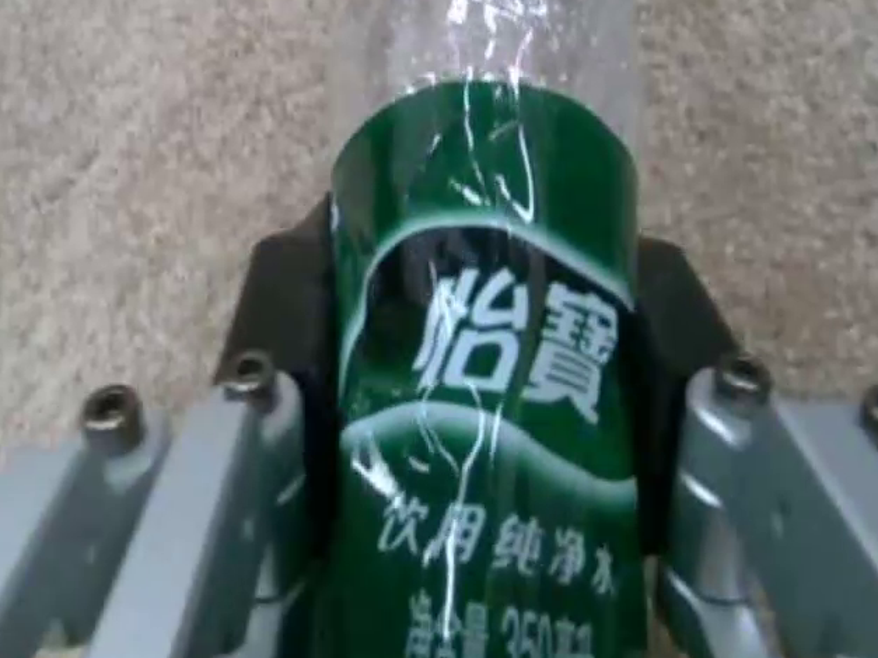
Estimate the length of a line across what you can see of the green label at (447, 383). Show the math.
Physical size ≈ 3.8 cm
Edge pixels: (340, 383), (622, 383)
Size in pixels = 622 − 340 = 282 px
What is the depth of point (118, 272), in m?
0.174
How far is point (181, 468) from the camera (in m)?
0.073
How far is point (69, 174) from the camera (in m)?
0.191
